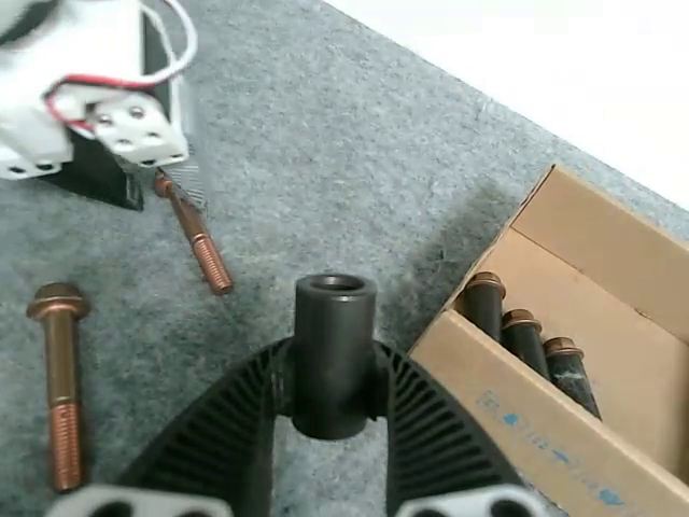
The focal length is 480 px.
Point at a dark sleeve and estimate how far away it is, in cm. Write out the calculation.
Position in the image: (335, 324)
Edges: (332, 440), (338, 274)
Size in pixels = √((338 - 332)² + (440 - 274)²) = 166 px
Real size ≈ 4.1 cm
Distance from the camera = focal length · real size / size in pixels = 480 · 4.1 / 166 = 11.9 cm
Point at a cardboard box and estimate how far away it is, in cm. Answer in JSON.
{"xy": [560, 425], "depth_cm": 17.0}
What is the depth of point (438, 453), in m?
0.09
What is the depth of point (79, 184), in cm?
19.4
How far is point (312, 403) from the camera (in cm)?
11.5
